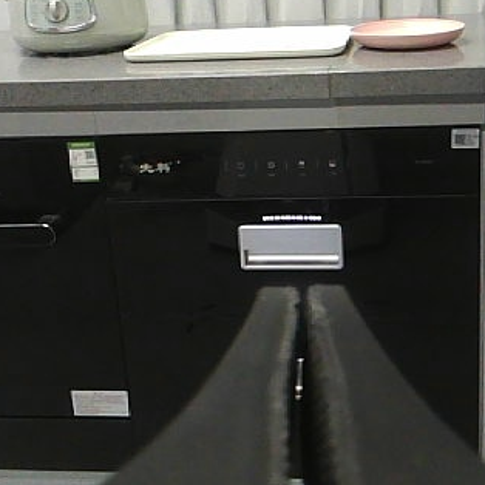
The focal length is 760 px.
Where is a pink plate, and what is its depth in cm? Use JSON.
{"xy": [450, 28], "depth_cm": 133.3}
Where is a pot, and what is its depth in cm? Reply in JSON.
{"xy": [79, 10], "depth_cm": 132.8}
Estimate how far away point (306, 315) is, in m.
0.10
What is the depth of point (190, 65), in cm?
122.5
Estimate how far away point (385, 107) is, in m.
1.13
